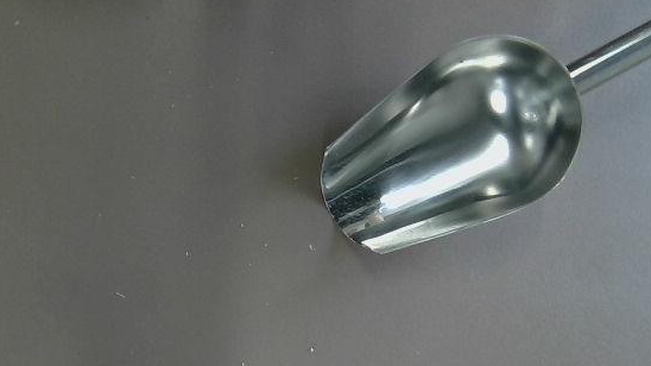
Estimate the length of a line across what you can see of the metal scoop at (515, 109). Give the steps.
True size ~ 9.2 cm
Opposite edges: (473, 39), (559, 181)
Size in the image = sqrt((559 - 473)**2 + (181 - 39)**2) = 166 px
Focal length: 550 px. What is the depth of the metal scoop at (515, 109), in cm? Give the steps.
Depth = focal length * true size / size in the image = 550 * 9.2 / 166 = 30.5 cm
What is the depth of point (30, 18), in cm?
33.2
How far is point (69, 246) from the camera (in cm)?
33.3
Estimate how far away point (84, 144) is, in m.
0.333
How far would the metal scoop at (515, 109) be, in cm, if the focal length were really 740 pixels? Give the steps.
Depth = focal length * true size / size in the image = 740 * 9.2 / 166 = 41.0 cm
